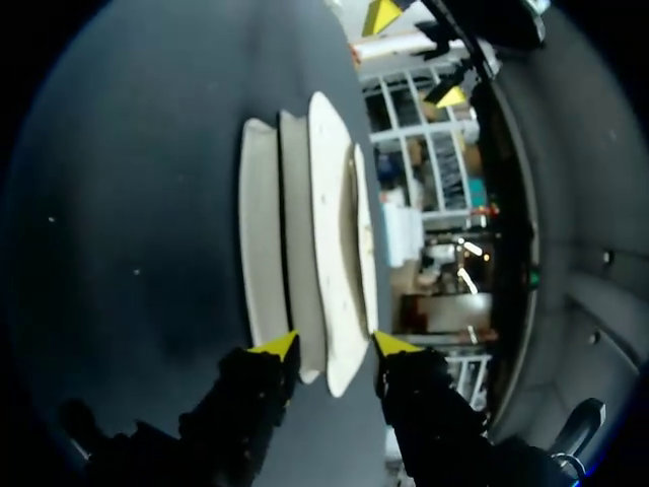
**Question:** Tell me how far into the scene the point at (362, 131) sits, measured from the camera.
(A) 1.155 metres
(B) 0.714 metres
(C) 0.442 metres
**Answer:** (C)

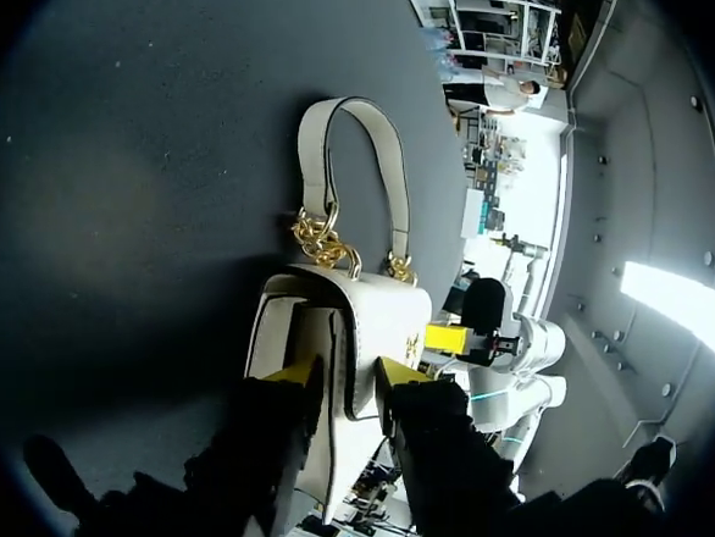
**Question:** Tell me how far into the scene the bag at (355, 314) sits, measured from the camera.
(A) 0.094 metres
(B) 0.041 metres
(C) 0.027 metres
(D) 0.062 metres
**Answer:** (A)

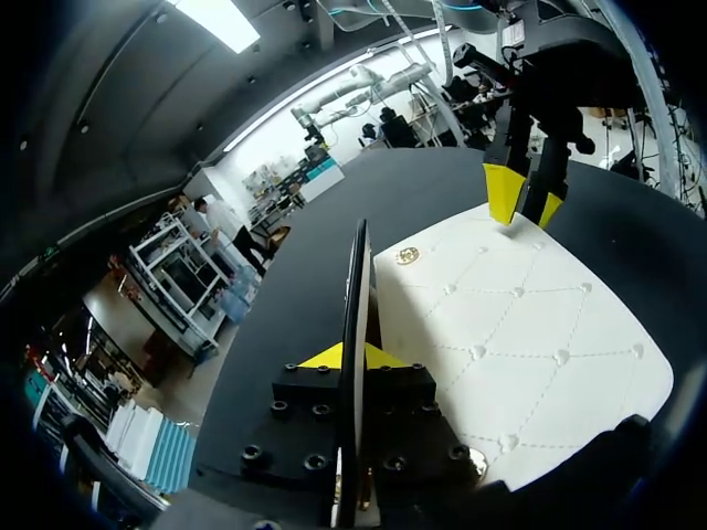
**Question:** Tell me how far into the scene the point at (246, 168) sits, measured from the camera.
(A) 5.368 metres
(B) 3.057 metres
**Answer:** (A)

